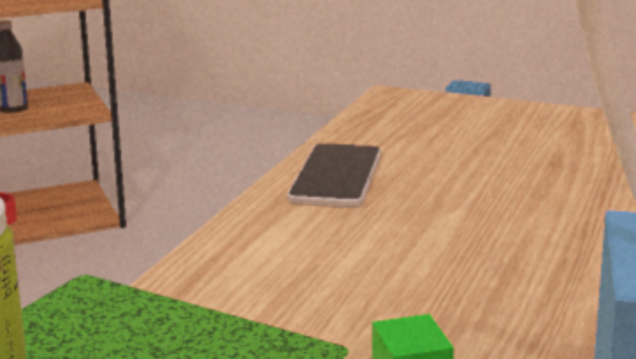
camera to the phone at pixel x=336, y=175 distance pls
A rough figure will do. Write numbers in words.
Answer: One hundred three centimetres
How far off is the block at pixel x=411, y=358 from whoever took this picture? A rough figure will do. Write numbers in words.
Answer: Sixty-nine centimetres
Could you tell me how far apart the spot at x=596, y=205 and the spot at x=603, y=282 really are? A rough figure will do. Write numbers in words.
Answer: Thirty-four centimetres
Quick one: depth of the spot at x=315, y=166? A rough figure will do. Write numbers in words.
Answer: One hundred five centimetres
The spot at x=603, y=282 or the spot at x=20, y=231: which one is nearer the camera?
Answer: The spot at x=603, y=282
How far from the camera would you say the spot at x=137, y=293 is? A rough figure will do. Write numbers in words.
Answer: Eighty-four centimetres
